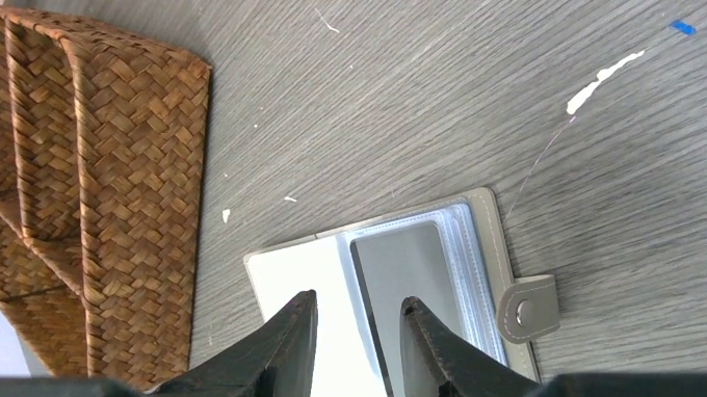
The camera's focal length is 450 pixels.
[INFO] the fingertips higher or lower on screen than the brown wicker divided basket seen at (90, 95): lower
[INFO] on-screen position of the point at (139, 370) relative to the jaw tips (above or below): below
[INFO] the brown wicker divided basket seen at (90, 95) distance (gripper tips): 19.2 cm
